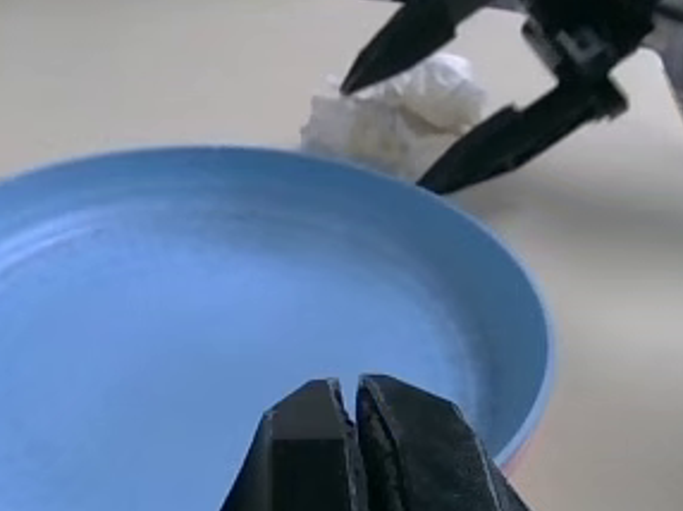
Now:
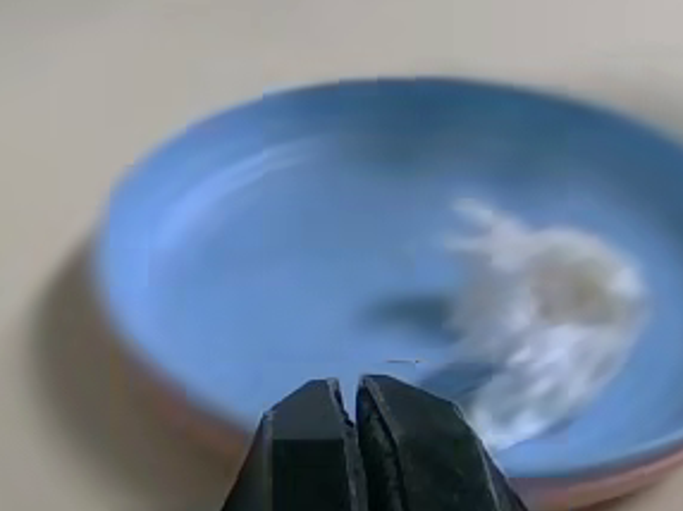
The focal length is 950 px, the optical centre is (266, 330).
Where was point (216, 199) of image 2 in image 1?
out of view
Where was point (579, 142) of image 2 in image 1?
[358, 204]
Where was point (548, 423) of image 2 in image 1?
out of view
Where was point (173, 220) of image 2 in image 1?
out of view
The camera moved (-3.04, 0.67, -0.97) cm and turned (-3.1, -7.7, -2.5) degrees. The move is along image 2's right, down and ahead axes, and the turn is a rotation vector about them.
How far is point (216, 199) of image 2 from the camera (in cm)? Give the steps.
Match in image 1: out of view, so can't triangulate
Depth by eye ≈ 31.4 cm
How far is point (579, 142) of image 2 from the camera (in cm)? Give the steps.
Match in image 1: (358, 204)
Lens distortion: small
With the camera's turn undone = (358, 204) rotated by (3.1, 7.7, 2.5) degrees = (498, 155)
Parallax in x = 498 − 579 = -81 px
Pixels from centre = 498 − 266 = 232 px
Depth = (focal length × move right − pixels from centre × move ahead) / parallax = (950 × (-3.04) − 232 × (-0.97)) / (-81) = (-2888 − (-225.04)) / (-81) = -2662.96 / (-81) = 32.9 cm
